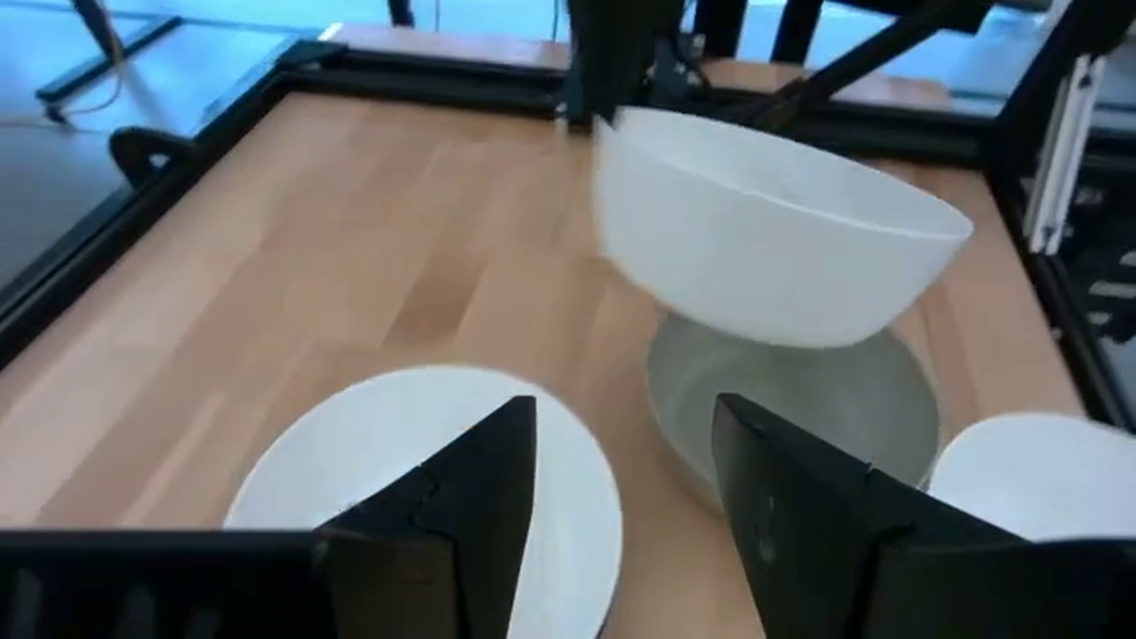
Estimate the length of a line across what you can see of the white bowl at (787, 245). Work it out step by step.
Actual size ≈ 13.2 cm
Edges: (594, 185), (923, 287)
Size in pixels = √((923 − 594)² + (287 − 185)²) = 344 px
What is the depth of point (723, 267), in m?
0.205
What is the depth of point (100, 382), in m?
0.373
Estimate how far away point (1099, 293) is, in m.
0.591
